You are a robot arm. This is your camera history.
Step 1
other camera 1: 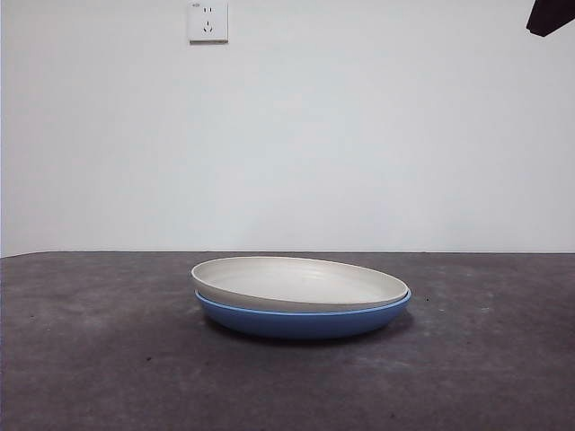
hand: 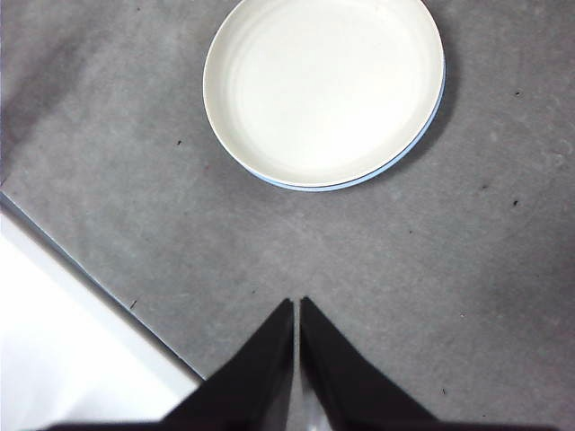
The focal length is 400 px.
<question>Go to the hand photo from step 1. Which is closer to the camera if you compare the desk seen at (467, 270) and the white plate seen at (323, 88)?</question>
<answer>the desk</answer>
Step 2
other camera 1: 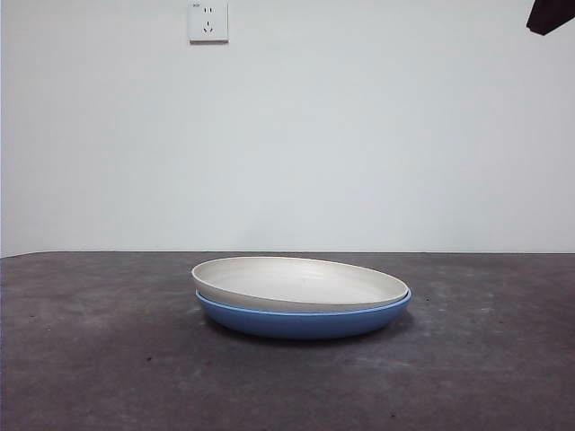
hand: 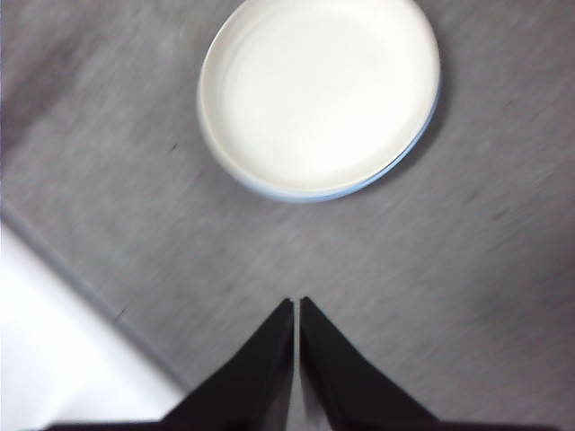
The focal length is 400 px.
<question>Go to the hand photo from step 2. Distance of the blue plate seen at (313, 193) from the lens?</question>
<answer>33.0 cm</answer>
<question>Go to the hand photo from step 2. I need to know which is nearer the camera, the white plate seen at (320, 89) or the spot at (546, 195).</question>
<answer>the spot at (546, 195)</answer>
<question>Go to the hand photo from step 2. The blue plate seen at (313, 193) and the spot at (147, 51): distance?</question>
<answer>26.0 cm</answer>
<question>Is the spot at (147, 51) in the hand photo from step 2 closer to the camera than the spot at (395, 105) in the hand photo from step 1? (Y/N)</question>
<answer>N</answer>
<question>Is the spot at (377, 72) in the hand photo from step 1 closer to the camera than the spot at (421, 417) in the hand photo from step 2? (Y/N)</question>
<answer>N</answer>
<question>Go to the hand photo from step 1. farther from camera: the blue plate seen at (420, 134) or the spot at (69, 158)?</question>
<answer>the spot at (69, 158)</answer>
